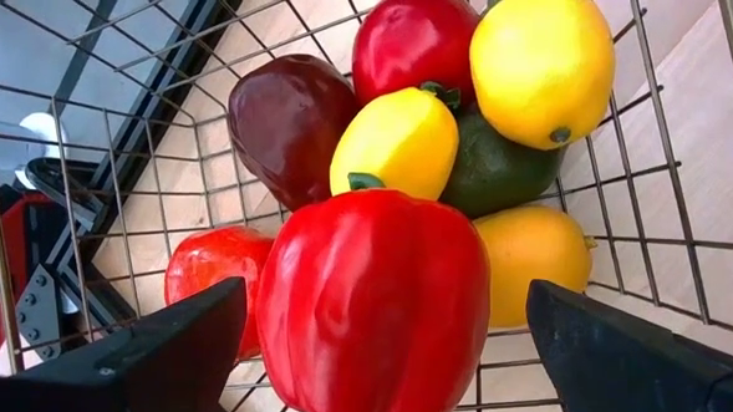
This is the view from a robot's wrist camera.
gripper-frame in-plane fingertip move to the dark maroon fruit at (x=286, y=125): left by 0.042 metres / up by 0.036 metres
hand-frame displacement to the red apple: right by 0.017 metres / up by 0.071 metres / forward by 0.097 metres
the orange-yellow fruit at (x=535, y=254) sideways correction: right by 0.068 metres
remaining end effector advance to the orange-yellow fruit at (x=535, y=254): 0.061 metres
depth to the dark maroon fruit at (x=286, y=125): 0.194 metres
